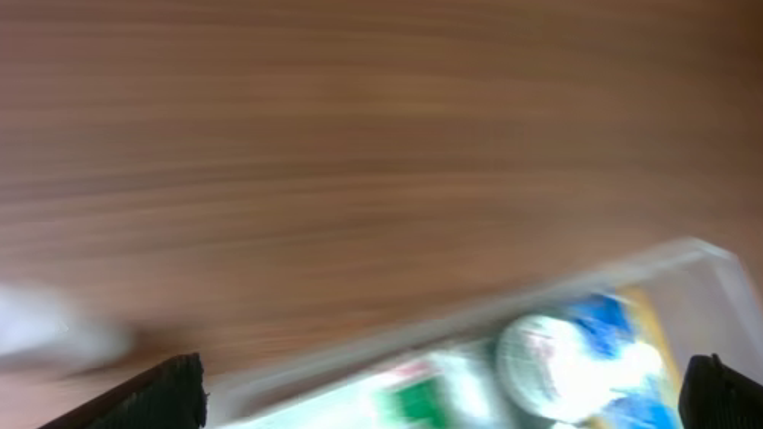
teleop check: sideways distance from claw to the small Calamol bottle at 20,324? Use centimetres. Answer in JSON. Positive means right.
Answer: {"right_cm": -24.0}
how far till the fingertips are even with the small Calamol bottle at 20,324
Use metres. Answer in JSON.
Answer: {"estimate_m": 0.147}
